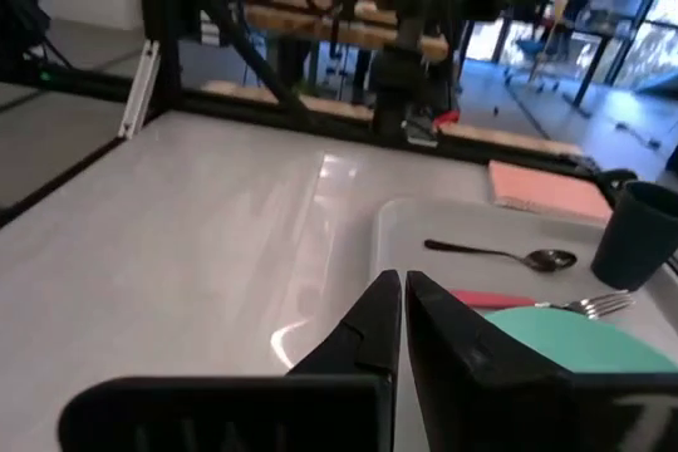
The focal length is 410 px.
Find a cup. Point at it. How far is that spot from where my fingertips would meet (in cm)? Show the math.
Where the fingertips would meet: pixel (411, 293), depth ≈ 10.9 cm
Cup: pixel (644, 236), depth ≈ 42.1 cm
Ahead = object depth - fingertip depth = 42.1 - 10.9 = 31.2 cm
Right of the fingertips ≈ 27.2 cm
Down from the fingertips ≈ -0.5 cm
Straight-line distance = sqrt(ahead^2 + right^2 + down^2) = sqrt(31.2^2 + 27.2^2 + (-0.5)^2) = 41.4 cm
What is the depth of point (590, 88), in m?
4.522
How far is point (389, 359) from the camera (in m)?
0.063
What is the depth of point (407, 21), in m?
0.572
